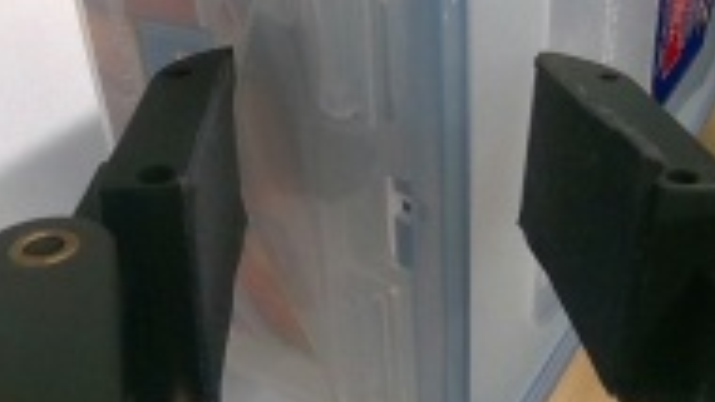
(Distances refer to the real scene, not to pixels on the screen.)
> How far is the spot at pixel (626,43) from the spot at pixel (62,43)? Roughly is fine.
13 cm
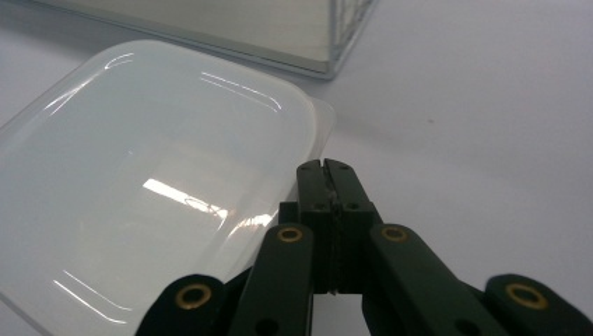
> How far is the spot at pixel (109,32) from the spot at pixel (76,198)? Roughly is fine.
17 cm
